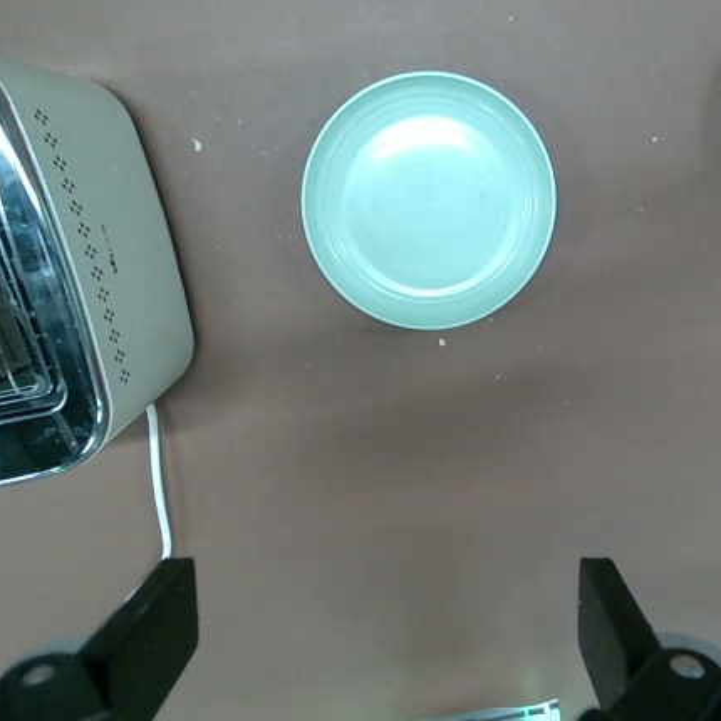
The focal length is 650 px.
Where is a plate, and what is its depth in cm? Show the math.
Location: (428, 176)
Opposite edges: (429, 72), (429, 329)
Apparent size = 329 - 72 = 257 px
Real size: about 19.9 cm
Distance = focal length * real size / apparent size = 650 * 19.9 / 257 = 50.3 cm
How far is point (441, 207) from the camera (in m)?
0.53
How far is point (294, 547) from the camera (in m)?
0.60
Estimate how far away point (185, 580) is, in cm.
14.4
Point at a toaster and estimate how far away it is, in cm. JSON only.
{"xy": [29, 225], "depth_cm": 34.6}
